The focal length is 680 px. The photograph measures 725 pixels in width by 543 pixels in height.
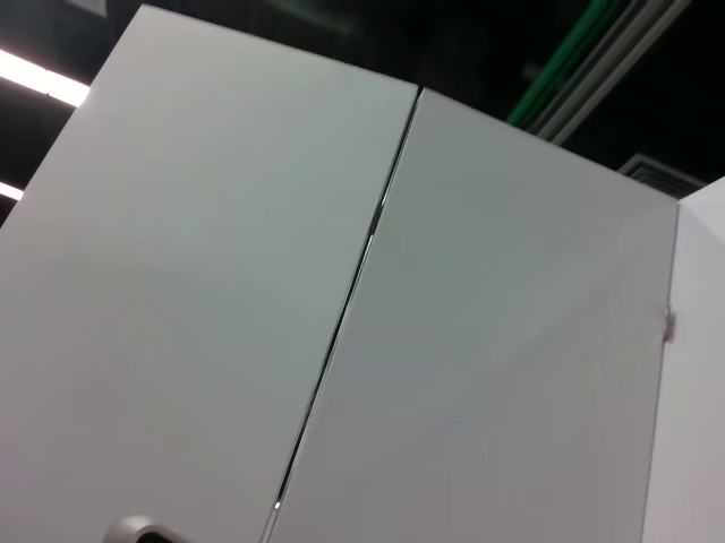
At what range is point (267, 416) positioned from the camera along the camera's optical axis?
2.370 ft

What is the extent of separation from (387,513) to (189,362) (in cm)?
26.1

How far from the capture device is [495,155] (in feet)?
2.99

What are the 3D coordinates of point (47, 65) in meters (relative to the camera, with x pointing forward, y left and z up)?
(3.789, 1.767, 1.142)

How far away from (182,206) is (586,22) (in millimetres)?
2118

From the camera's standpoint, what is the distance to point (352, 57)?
3.40 m

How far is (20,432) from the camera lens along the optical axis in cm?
65.6

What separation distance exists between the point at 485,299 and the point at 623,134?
2.21 metres

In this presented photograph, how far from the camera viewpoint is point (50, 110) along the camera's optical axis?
4.10 metres

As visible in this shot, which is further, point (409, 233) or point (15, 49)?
point (15, 49)

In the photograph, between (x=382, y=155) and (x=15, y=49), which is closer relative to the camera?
(x=382, y=155)

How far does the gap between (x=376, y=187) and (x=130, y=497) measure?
1.449 ft

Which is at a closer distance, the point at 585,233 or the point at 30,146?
the point at 585,233

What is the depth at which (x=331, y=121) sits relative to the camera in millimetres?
870

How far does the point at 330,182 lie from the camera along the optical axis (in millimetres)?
838

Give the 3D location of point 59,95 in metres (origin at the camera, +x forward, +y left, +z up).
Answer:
(3.785, 1.696, 0.973)

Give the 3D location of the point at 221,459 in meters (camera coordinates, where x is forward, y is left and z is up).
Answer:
(0.696, 0.150, -0.189)

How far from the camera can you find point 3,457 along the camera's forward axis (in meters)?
0.65

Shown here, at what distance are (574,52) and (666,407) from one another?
79.30 inches

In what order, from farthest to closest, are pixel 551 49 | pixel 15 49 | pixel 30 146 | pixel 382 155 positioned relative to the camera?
pixel 30 146 > pixel 15 49 > pixel 551 49 > pixel 382 155

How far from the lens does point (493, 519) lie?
2.453 feet

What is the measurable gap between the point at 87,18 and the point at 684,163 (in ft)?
9.44

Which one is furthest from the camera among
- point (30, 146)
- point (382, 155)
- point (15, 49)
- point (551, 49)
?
point (30, 146)
